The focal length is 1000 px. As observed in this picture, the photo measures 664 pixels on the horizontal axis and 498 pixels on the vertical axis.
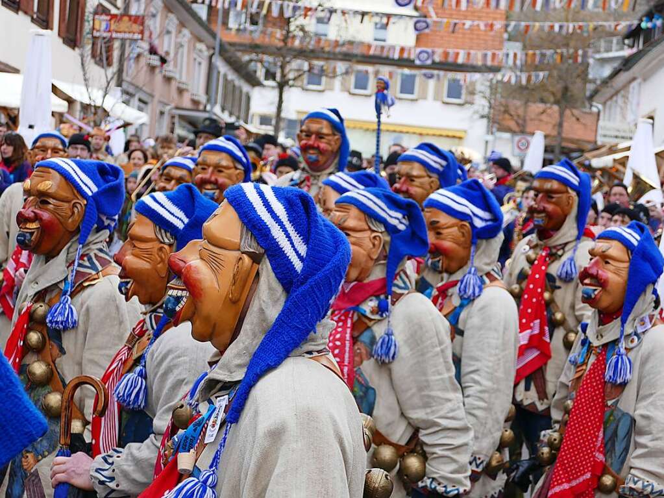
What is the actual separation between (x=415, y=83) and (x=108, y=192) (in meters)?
53.6

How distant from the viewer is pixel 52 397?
4.42m

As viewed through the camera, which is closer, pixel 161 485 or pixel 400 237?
pixel 161 485

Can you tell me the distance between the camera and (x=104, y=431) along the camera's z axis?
156 inches

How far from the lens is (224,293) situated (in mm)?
2668

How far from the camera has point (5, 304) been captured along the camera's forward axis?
5668 mm

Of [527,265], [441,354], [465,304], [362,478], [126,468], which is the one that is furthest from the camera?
[527,265]

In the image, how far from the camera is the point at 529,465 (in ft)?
18.3

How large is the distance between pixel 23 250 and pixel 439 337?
2682 mm

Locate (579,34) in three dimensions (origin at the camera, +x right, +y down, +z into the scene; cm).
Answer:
(962, -834, 3862)

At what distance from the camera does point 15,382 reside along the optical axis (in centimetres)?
214

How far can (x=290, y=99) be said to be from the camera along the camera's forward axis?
57.3 m

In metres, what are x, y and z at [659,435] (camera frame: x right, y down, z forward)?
(1.57, 0.89, 4.77)

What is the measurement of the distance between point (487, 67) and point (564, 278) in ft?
159

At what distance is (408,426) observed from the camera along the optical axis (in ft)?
15.3

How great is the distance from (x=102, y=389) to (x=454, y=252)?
8.86ft

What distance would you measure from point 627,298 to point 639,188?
22.6 ft

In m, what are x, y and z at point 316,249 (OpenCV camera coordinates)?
(-0.04, 0.00, 2.68)

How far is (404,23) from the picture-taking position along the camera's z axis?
5228 centimetres

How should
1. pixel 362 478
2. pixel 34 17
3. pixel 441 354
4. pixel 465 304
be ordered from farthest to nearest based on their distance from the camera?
pixel 34 17, pixel 465 304, pixel 441 354, pixel 362 478

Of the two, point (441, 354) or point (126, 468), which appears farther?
point (441, 354)

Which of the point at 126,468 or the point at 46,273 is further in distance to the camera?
the point at 46,273

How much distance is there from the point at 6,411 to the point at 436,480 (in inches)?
111
